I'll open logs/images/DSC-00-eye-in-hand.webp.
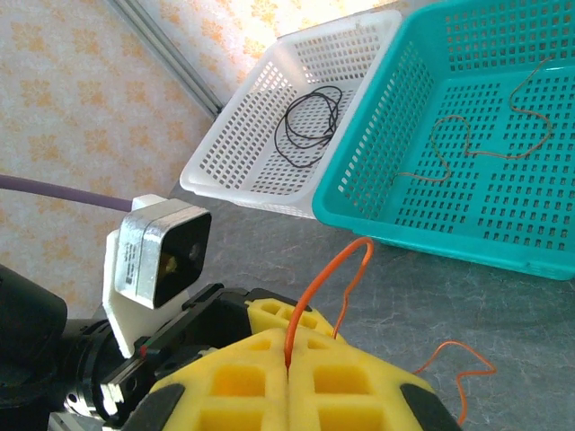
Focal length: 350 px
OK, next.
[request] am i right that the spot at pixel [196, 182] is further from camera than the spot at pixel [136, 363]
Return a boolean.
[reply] True
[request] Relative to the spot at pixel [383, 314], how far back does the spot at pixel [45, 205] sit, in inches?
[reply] 10
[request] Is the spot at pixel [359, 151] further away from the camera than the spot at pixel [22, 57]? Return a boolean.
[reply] False
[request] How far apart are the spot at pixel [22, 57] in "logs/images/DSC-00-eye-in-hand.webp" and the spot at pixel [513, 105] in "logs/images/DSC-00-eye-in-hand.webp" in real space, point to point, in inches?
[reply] 30
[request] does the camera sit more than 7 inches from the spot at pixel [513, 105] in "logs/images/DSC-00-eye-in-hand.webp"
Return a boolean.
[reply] True
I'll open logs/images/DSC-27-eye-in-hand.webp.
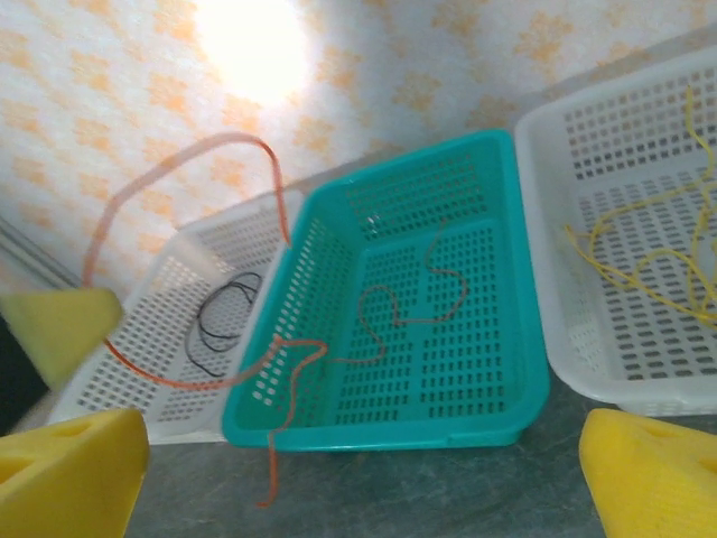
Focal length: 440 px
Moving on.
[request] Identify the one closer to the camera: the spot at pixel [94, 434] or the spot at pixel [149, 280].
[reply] spot at pixel [94, 434]
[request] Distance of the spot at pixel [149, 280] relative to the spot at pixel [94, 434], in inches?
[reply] 24
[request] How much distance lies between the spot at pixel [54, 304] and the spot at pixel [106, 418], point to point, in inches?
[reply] 4
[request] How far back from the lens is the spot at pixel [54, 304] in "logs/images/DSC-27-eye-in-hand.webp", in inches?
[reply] 6
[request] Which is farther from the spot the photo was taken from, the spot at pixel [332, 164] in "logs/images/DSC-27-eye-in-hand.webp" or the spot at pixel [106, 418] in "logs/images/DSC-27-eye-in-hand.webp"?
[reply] spot at pixel [332, 164] in "logs/images/DSC-27-eye-in-hand.webp"
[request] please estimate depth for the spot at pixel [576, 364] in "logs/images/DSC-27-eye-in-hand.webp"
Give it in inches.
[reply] 10
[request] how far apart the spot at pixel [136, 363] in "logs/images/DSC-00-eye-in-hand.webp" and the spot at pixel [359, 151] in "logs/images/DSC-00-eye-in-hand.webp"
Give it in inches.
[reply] 13
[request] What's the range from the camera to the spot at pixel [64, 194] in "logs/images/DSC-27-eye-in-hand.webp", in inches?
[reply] 27
